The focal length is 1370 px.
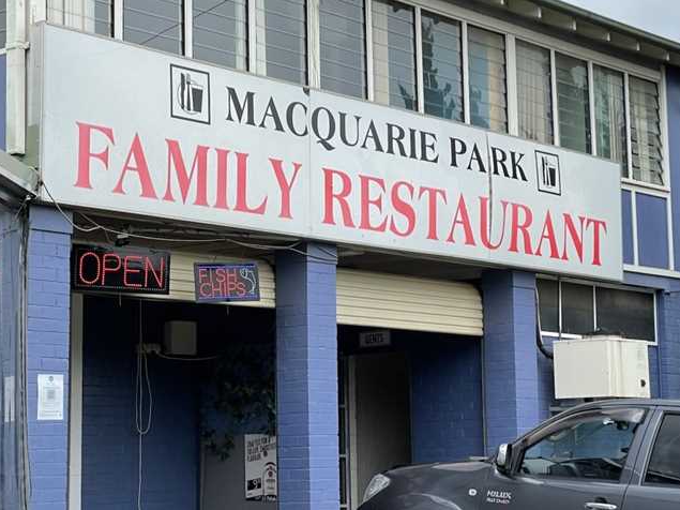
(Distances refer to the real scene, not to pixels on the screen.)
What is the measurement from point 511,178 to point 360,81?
2.40m

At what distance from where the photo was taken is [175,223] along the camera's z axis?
41.3 feet

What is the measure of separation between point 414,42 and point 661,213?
202 inches

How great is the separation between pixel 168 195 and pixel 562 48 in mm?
7208

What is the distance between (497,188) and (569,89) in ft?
8.35

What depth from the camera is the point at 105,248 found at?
12359mm

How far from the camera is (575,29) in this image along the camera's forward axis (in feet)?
56.9

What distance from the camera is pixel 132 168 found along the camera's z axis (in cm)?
1198

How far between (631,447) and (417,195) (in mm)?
6073

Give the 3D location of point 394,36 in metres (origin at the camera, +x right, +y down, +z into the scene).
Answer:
(0.61, -2.45, 15.37)

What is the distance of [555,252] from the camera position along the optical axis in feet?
54.3

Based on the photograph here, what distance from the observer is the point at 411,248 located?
14682 millimetres

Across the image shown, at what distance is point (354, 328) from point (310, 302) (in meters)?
4.01

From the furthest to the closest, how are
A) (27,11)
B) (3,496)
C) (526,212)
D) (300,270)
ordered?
(526,212) → (300,270) → (27,11) → (3,496)

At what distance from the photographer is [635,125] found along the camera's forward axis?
18.7 m

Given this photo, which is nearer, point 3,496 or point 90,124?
point 3,496

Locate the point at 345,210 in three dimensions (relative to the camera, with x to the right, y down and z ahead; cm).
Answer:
(5, -45, 1397)

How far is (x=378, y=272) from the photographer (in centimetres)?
1556

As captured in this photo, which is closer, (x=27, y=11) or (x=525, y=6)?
(x=27, y=11)

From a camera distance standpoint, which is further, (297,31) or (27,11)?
(297,31)

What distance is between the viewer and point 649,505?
8798 millimetres

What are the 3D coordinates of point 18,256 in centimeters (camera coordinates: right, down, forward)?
(-252, 1, 1080)

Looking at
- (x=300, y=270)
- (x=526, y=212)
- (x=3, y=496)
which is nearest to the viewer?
(x=3, y=496)
